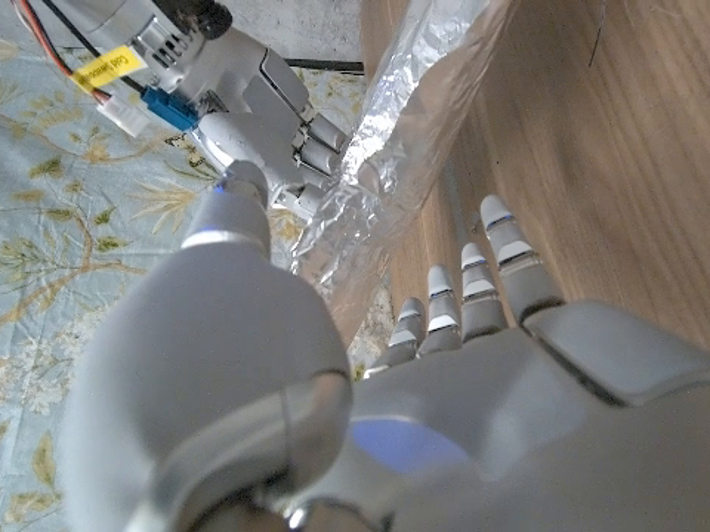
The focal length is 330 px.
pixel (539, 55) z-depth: 0.27 m
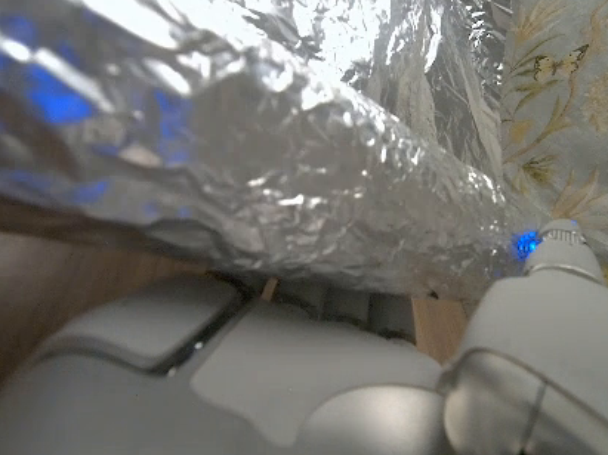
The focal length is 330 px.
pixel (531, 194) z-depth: 0.46 m
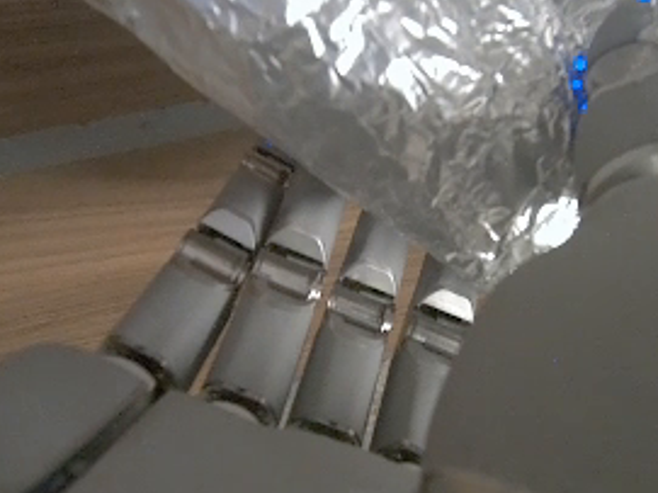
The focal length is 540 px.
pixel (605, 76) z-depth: 0.09 m
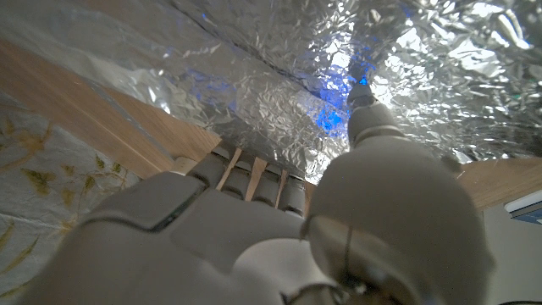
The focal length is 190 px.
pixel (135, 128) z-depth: 0.30 m
